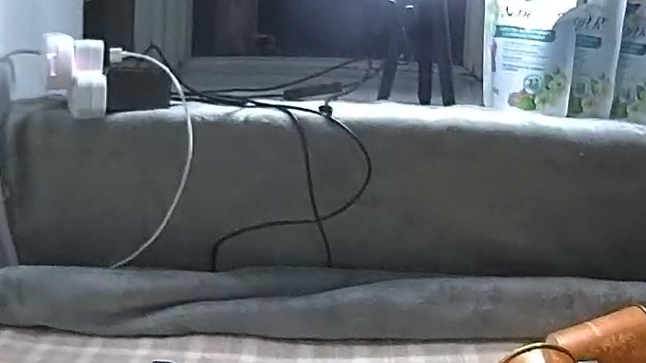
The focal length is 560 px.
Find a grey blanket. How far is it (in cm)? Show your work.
Position in the image: (272, 301)
Endpoints: (381, 273), (381, 340)
Apparent size = 340 − 273 = 67 px
Real size ≈ 6.3 cm
Distance = focal length × real size ÷ apparent size = 560 × 6.3 ÷ 67 = 52.7 cm
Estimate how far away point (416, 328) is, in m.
0.510
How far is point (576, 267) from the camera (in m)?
0.557
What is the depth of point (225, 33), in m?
1.240
